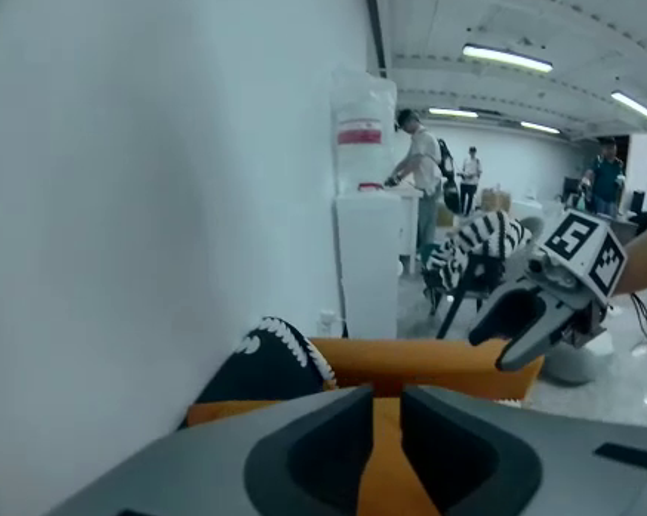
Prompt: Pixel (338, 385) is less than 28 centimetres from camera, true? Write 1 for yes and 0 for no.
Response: 0

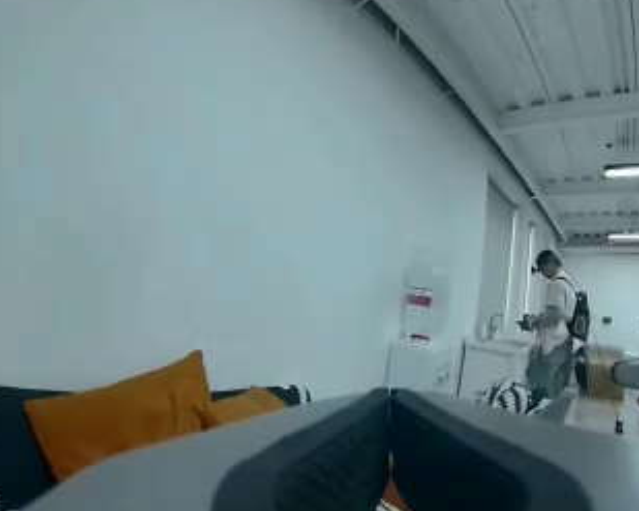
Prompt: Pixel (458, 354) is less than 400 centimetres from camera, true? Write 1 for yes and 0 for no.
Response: 1

